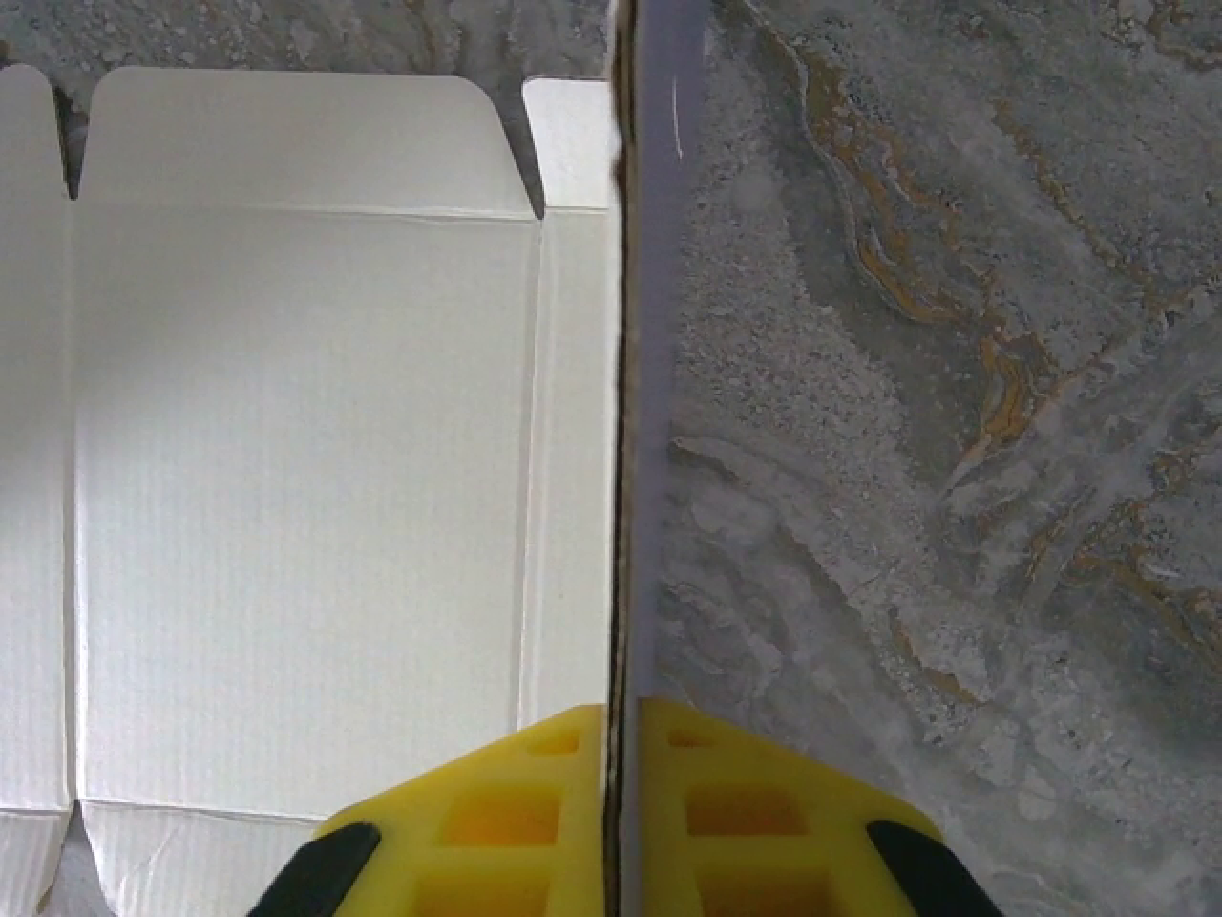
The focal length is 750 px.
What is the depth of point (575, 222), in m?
0.214
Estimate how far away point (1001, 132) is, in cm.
20.5
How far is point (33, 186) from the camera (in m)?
0.222
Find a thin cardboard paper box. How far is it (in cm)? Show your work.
Position in the image: (308, 348)
Edge pixels: (310, 75), (310, 828)
Apparent size = 828 - 75 = 753 px
Actual size ~ 23.0 cm
Distance = focal length * actual size / apparent size = 750 * 23.0 / 753 = 22.9 cm
